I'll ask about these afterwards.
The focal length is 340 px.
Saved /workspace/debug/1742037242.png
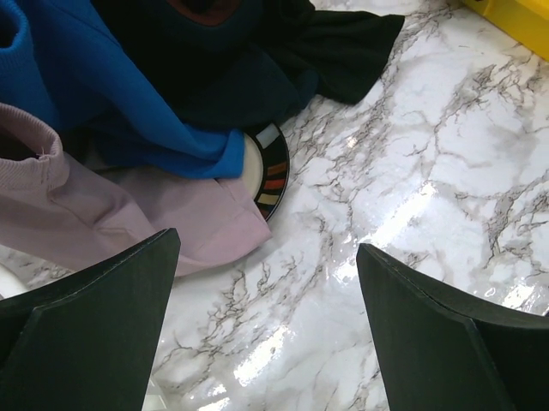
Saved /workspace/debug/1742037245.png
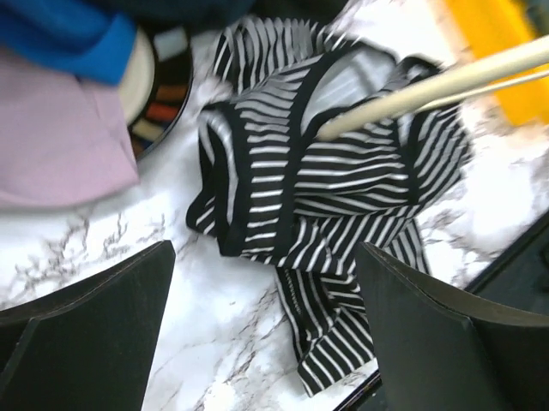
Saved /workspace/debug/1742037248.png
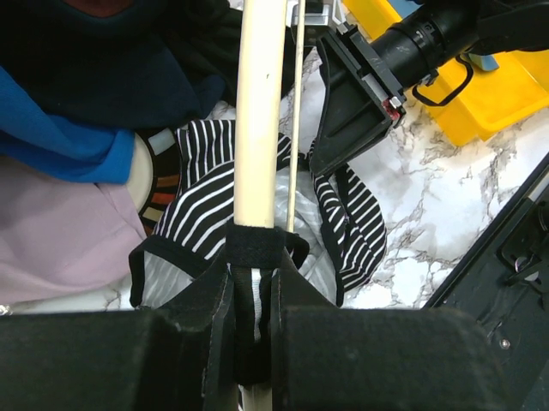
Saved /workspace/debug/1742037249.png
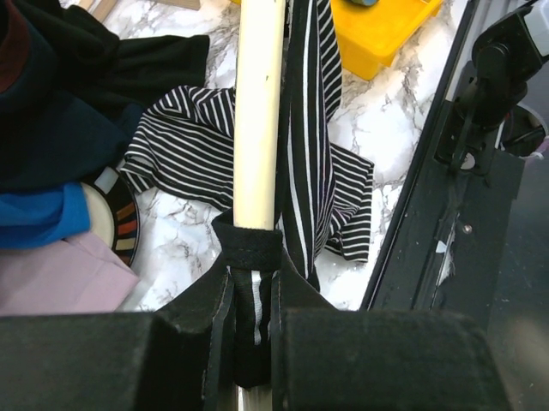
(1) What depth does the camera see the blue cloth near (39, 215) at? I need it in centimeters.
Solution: 33.7 centimetres
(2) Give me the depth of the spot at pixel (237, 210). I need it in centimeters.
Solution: 9.7 centimetres
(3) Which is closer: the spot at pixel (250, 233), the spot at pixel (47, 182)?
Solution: The spot at pixel (250, 233)
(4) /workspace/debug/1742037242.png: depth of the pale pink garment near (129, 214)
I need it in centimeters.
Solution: 33.4 centimetres
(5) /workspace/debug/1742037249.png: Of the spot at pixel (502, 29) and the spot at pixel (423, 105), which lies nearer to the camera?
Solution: The spot at pixel (502, 29)
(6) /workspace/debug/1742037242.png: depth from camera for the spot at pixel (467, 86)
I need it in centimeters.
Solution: 42.0 centimetres
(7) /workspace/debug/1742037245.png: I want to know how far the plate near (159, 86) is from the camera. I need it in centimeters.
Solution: 27.7 centimetres
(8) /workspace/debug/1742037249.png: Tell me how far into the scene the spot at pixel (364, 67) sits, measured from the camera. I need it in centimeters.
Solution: 47.7 centimetres
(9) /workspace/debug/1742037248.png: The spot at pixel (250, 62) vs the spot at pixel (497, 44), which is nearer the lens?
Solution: The spot at pixel (250, 62)
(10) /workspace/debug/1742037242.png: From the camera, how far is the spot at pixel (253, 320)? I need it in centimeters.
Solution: 33.4 centimetres
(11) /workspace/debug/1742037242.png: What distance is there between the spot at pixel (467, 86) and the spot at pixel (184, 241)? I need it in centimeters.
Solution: 39.3 centimetres
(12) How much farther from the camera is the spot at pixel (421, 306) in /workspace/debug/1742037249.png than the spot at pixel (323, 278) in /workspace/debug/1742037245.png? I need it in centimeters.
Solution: 11.8 centimetres
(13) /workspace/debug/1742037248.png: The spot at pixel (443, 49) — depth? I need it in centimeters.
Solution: 29.1 centimetres
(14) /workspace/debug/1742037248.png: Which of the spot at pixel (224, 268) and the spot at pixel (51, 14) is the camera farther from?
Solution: The spot at pixel (51, 14)
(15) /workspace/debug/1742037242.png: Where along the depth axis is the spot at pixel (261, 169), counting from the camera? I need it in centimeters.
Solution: 39.2 centimetres
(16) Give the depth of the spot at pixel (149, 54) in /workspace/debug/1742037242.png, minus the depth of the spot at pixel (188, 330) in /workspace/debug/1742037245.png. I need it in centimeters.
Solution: 6.2 centimetres
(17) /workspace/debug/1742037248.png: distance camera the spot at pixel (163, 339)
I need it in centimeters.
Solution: 4.3 centimetres
